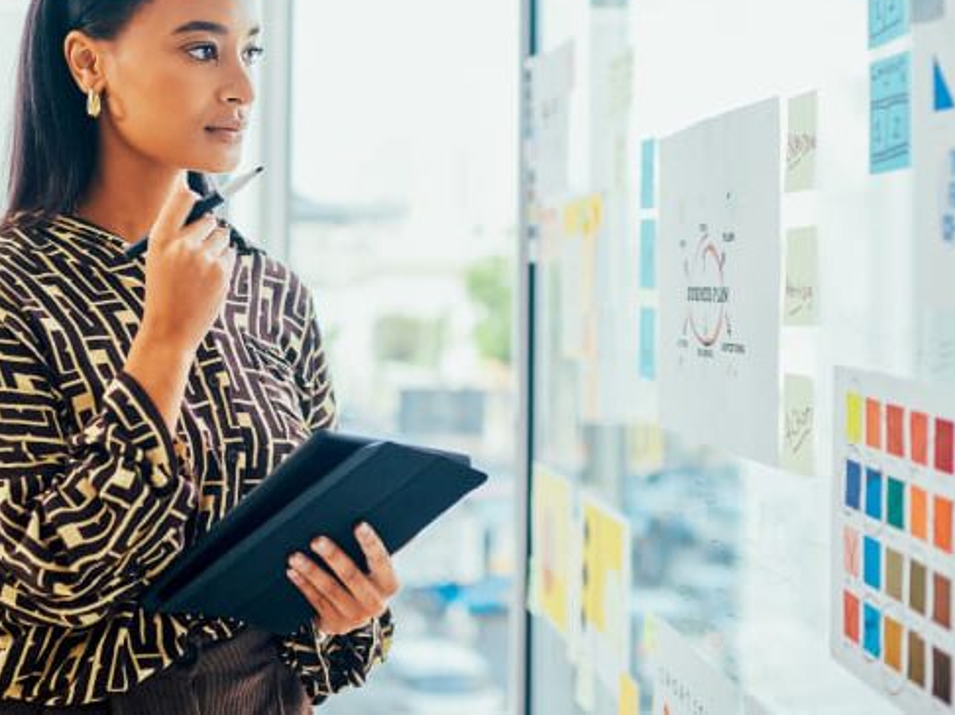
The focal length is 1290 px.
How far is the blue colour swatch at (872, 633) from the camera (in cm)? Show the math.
Edges: (871, 604), (871, 657)
Real size ≈ 3.2 cm
Apparent size = 657 − 604 = 53 px
Depth = focal length × real size ÷ apparent size = 1290 × 3.2 ÷ 53 = 77.9 cm
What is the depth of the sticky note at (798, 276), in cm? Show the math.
Edges: (801, 227), (799, 325)
Real size ≈ 6.8 cm
Apparent size = √((801 − 799)² + (325 − 227)²) = 98 px
Depth = focal length × real size ÷ apparent size = 1290 × 6.8 ÷ 98 = 89.5 cm
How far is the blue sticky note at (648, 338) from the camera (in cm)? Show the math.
Edges: (647, 306), (646, 380)
Real size ≈ 7.2 cm
Apparent size = √((647 − 646)² + (380 − 306)²) = 74 px
Depth = focal length × real size ÷ apparent size = 1290 × 7.2 ÷ 74 = 125.5 cm
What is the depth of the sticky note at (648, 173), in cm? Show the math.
Edges: (648, 138), (646, 209)
Real size ≈ 6.8 cm
Apparent size = √((648 − 646)² + (209 − 138)²) = 71 px
Depth = focal length × real size ÷ apparent size = 1290 × 6.8 ÷ 71 = 123.5 cm
